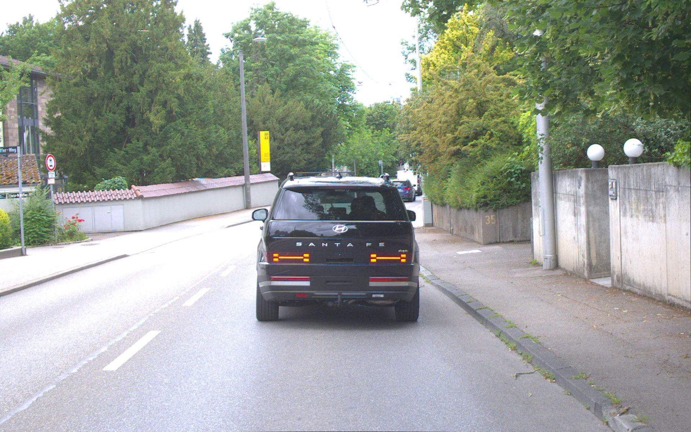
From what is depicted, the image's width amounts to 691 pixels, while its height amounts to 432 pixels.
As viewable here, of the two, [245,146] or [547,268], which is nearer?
[547,268]

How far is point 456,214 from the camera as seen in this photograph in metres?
38.5

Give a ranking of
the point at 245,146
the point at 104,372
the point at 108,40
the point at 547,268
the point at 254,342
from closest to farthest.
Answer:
1. the point at 104,372
2. the point at 254,342
3. the point at 547,268
4. the point at 108,40
5. the point at 245,146

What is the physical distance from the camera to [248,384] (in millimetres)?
10230

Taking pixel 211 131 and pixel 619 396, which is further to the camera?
pixel 211 131

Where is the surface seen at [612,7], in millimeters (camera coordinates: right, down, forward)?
(1943, -1469, 8907)

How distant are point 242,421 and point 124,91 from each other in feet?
169

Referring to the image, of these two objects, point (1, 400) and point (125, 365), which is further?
point (125, 365)

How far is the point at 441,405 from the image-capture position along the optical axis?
9.36 meters

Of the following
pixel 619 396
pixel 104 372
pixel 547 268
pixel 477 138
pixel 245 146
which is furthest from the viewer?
pixel 245 146

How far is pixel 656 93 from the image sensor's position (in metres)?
8.32

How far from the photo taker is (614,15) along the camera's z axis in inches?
332

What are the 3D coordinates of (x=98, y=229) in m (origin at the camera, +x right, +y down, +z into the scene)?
(-10.04, 0.73, 50.60)

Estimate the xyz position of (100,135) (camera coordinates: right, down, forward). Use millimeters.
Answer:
(-11627, -3633, 59219)

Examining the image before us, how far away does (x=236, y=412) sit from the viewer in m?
8.88

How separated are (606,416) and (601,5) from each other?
2818 mm

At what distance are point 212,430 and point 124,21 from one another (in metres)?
54.2

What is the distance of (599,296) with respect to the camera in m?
16.6

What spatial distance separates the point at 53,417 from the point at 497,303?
355 inches

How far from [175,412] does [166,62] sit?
51.1 metres

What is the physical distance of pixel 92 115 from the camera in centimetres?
5913

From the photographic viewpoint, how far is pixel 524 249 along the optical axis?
2855 cm

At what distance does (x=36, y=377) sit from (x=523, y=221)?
62.9 ft
